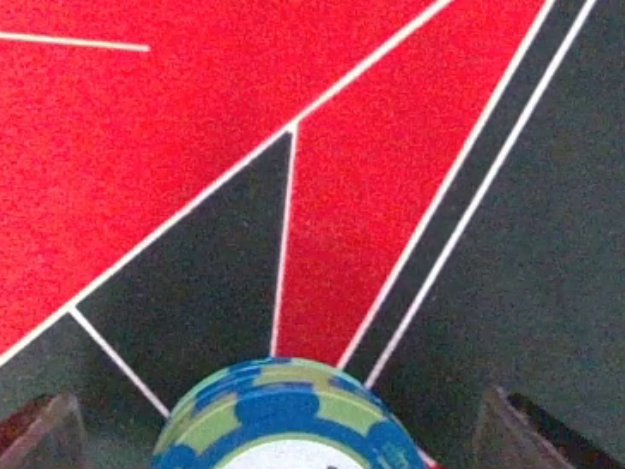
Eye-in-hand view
I'd like the distance from the camera to pixel (478, 284).
=> 10.1 cm
I'd like the distance from the camera to pixel (12, 468).
=> 7.5 cm
I'd like the distance from the camera to pixel (344, 426).
=> 9.1 cm
I'd like the distance from the camera to pixel (72, 444).
=> 9.8 cm
I'd like the distance from the camera to pixel (175, 337).
=> 10.0 cm
